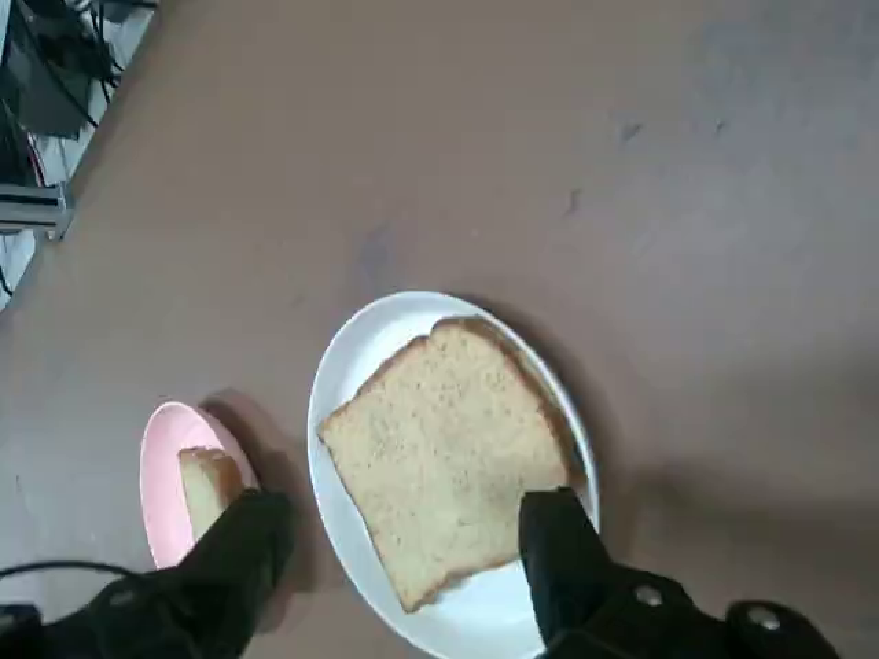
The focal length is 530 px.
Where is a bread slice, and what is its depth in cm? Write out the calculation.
Location: (447, 435)
Opposite edges: (397, 353), (506, 561)
Size in pixels = √((506 - 397)² + (561 - 353)²) = 235 px
Actual size ≈ 10.7 cm
Distance = focal length · actual size / size in pixels = 530 · 10.7 / 235 = 24.1 cm
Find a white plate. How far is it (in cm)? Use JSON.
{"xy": [481, 618], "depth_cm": 26.0}
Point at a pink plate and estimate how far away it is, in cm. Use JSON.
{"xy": [179, 426], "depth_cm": 45.5}
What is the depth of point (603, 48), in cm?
20.7
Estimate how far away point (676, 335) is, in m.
0.198
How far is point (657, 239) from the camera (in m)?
0.200
